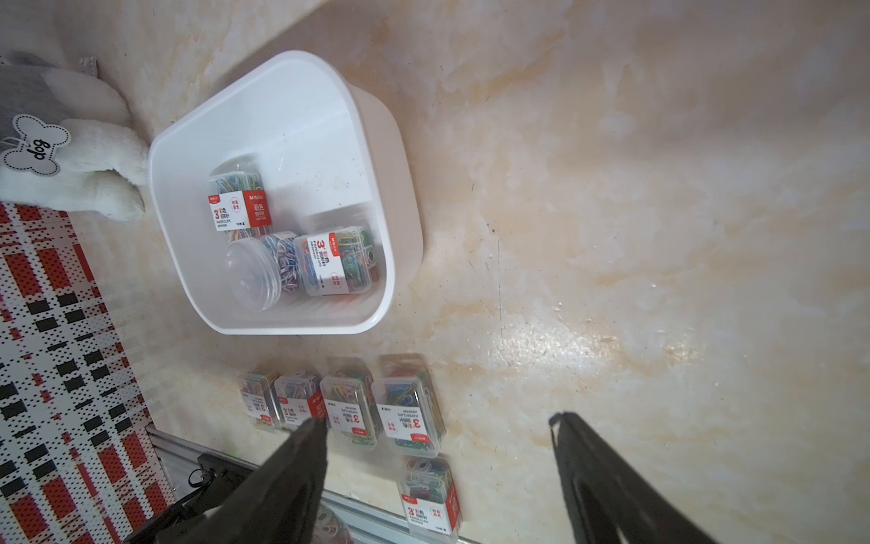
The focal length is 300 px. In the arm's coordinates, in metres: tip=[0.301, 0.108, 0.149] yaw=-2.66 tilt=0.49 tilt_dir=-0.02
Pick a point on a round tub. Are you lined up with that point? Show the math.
Round tub: at (256, 273)
Going straight down, the gripper lands at: (523, 299)
Gap right in the image ≈ -0.208 m
Gap up in the image ≈ 0.007 m
Image right, in the arm's axes = (cos(yaw), sin(yaw)) = (cos(-2.66), sin(-2.66)) = (-0.886, -0.463)
Image up, in the arm's axes = (-sin(yaw), cos(yaw)) = (0.463, -0.886)
Move = gap right × image right + gap up × image up = -0.208 × (-0.886, -0.463) + 0.007 × (0.463, -0.886) = (0.188, 0.090) m
Target = tip + move = (0.301, 0.108) + (0.188, 0.090) = (0.489, 0.198) m
Length of the move = √(0.188² + 0.090²) = 0.208 m
Lined up (within 0.02 m)? 0.208 ≥ 0.02, so no
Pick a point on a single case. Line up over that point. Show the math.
Single case: at (431, 494)
Going straight down, the gripper lands at: (523, 299)
Gap right in the image ≈ -0.069 m
Gap up in the image ≈ -0.183 m
Image right, in the arm's axes = (cos(yaw), sin(yaw)) = (cos(-2.66), sin(-2.66)) = (-0.886, -0.463)
Image up, in the arm's axes = (-sin(yaw), cos(yaw)) = (0.463, -0.886)
Move = gap right × image right + gap up × image up = -0.069 × (-0.886, -0.463) + (-0.183) × (0.463, -0.886) = (-0.024, 0.194) m
Target = tip + move = (0.301, 0.108) + (-0.024, 0.194) = (0.277, 0.302) m
Length of the move = √((-0.024)² + 0.194²) = 0.195 m
Already lined up (within 0.02 m)? 0.195 ≥ 0.02, so no
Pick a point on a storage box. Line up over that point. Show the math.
Storage box: at (302, 118)
Going straight down, the gripper lands at: (523, 299)
Gap right in the image ≈ -0.186 m
Gap up in the image ≈ 0.125 m
Image right, in the arm's axes = (cos(yaw), sin(yaw)) = (cos(-2.66), sin(-2.66)) = (-0.886, -0.463)
Image up, in the arm's axes = (-sin(yaw), cos(yaw)) = (0.463, -0.886)
Move = gap right × image right + gap up × image up = -0.186 × (-0.886, -0.463) + 0.125 × (0.463, -0.886) = (0.223, -0.025) m
Target = tip + move = (0.301, 0.108) + (0.223, -0.025) = (0.524, 0.083) m
Length of the move = √(0.223² + (-0.025)²) = 0.224 m
Already lined up (within 0.02 m)? 0.224 ≥ 0.02, so no
